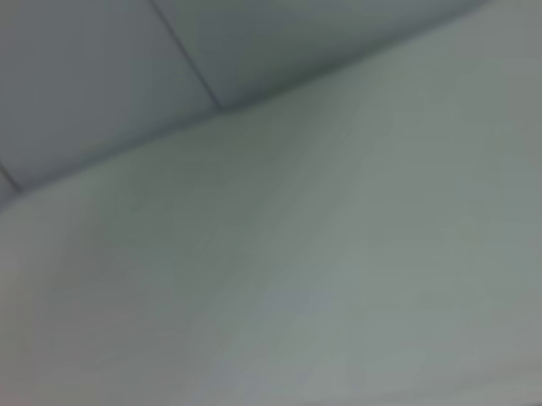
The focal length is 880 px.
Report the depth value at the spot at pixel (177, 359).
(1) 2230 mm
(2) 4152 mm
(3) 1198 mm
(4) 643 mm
(4)
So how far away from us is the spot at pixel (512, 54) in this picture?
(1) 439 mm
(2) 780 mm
(2)
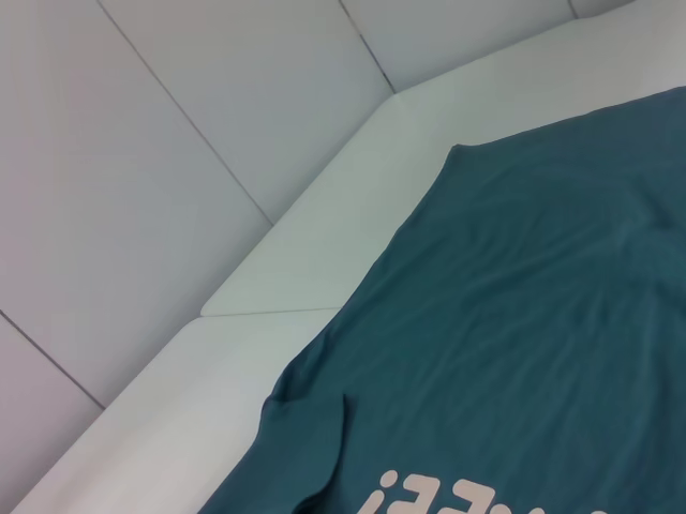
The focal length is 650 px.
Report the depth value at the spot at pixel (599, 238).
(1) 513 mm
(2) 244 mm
(1)
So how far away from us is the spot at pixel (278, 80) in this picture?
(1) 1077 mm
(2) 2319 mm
(1)
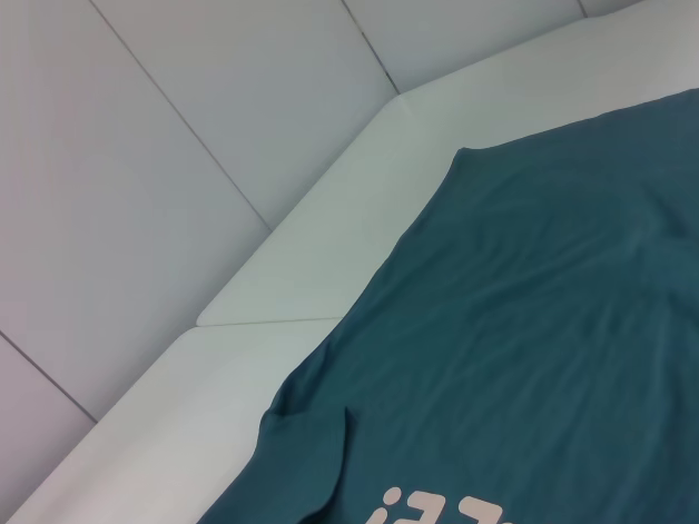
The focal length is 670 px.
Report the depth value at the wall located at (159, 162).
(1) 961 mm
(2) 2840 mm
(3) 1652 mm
(1)
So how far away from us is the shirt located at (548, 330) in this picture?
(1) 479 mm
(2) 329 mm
(1)
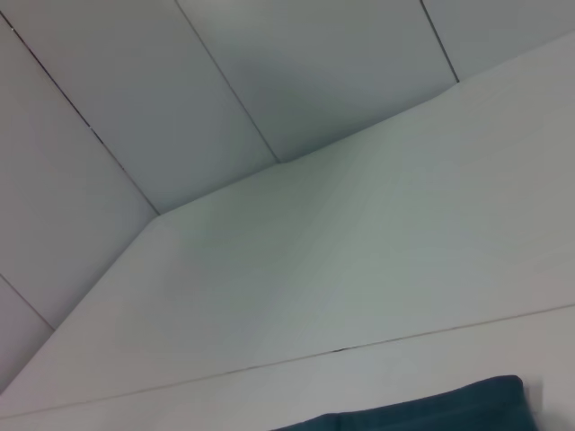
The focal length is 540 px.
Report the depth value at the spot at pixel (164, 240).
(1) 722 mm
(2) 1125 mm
(2)
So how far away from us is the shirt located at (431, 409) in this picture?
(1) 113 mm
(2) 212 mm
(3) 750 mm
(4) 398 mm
(4)
